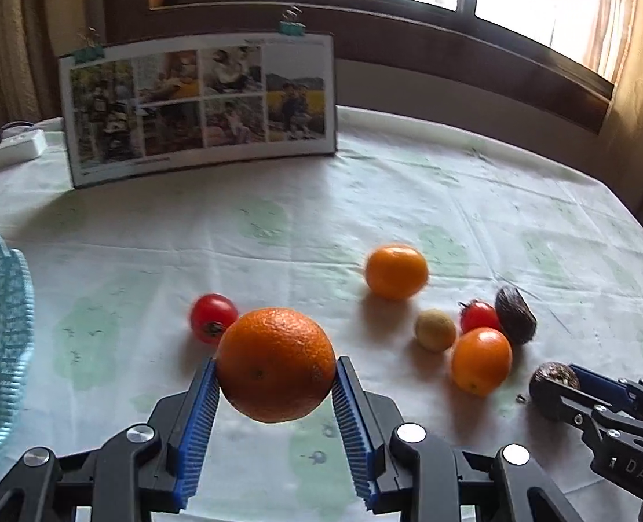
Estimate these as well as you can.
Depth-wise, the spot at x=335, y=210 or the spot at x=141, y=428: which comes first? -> spot at x=141, y=428
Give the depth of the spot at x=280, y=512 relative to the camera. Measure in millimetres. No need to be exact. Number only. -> 129
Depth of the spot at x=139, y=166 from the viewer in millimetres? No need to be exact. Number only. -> 316
